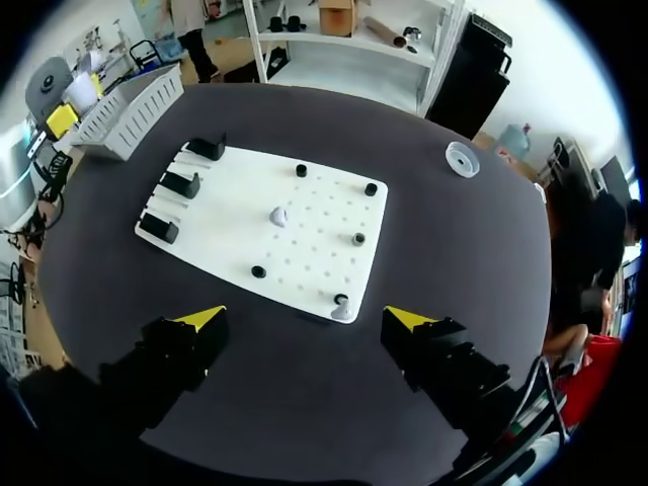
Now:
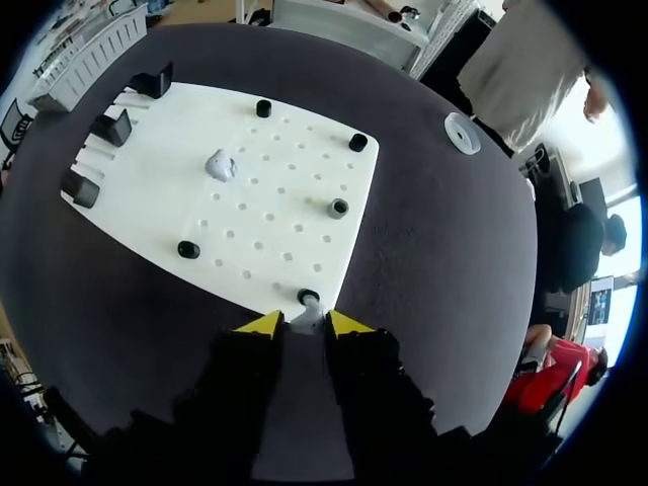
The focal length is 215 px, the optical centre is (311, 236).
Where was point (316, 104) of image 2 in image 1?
[338, 160]
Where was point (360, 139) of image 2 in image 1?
[372, 186]
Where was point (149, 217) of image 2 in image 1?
[226, 251]
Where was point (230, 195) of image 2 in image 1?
[285, 235]
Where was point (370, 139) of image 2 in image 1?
[379, 185]
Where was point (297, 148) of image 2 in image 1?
[328, 199]
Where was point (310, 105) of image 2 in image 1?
[334, 162]
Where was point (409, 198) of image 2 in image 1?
[414, 225]
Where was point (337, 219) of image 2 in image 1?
[359, 246]
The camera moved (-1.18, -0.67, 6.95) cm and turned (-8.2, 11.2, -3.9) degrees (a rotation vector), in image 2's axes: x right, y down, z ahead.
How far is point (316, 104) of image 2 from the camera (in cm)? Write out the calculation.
Match in image 1: (338, 160)
Lens distortion: too large to triangulate
Depth by eye ≈ 17.3 cm
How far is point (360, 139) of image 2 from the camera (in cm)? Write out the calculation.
Match in image 1: (372, 186)
Lens distortion: too large to triangulate
Depth by eye ≈ 15.2 cm
